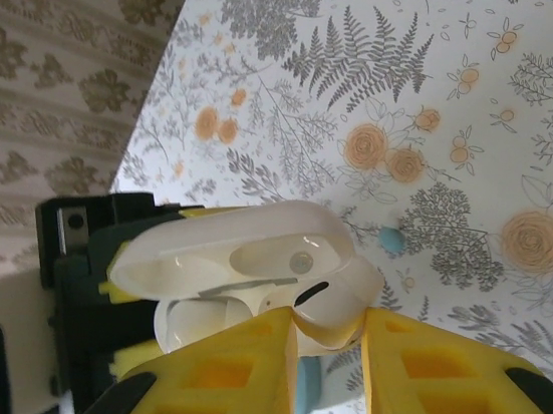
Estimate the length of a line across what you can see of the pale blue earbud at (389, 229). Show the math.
True size ~ 3.1 cm
Edges: (386, 216), (395, 253)
Apparent size = sqrt((395 - 386)**2 + (253 - 216)**2) = 38 px
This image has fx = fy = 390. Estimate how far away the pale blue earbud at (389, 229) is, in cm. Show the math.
Distance from the camera = focal length * true size / apparent size = 390 * 3.1 / 38 = 31.8 cm
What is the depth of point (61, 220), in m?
0.15
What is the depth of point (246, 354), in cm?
7.1
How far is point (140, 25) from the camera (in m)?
0.58
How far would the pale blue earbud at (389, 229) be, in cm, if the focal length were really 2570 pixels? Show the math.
Distance from the camera = focal length * true size / apparent size = 2570 * 3.1 / 38 = 209.7 cm
